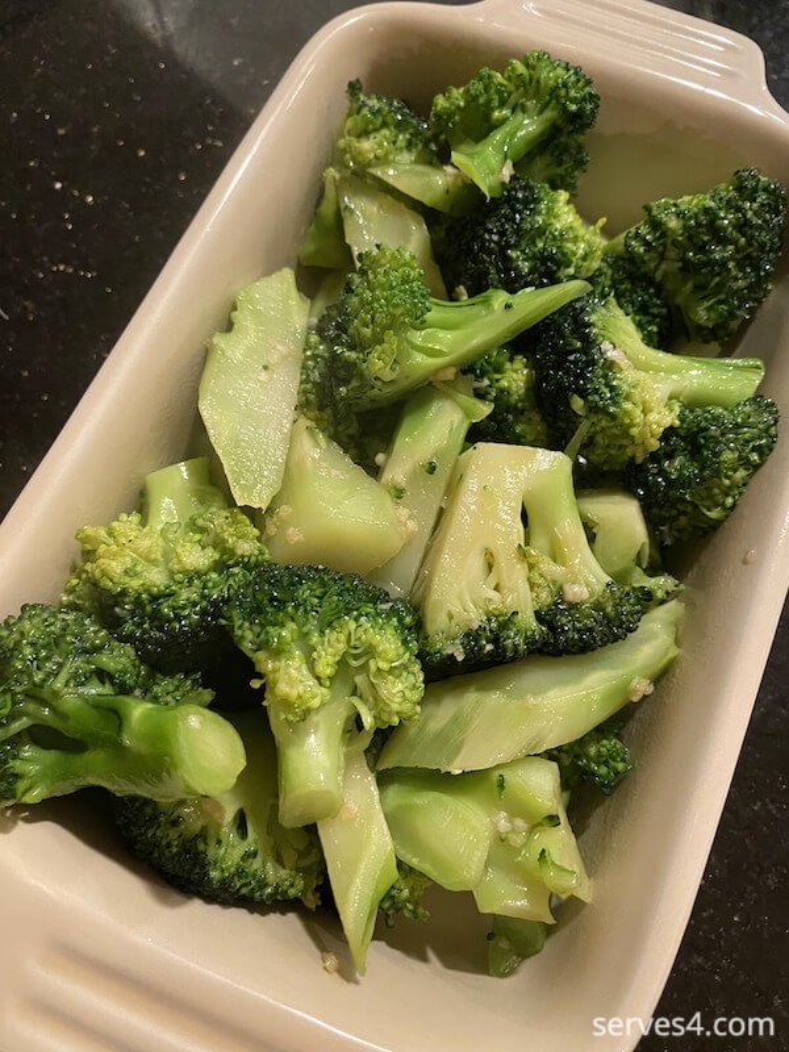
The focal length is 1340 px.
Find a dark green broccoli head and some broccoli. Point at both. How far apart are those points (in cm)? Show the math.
Dark green broccoli head: at (403, 335), depth ≈ 30.0 cm
Broccoli: at (533, 701), depth ≈ 29.3 cm
Gap across the image ≈ 8.6 cm
Depth gap = 30.0 - 29.3 = 0.7 cm
Distance = sqrt(gap across the image^2 + depth gap^2) = sqrt(8.6^2 + 0.7^2) = 8.6 cm
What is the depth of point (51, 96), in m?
0.412
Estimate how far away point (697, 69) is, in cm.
32.8
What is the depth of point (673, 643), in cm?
30.9
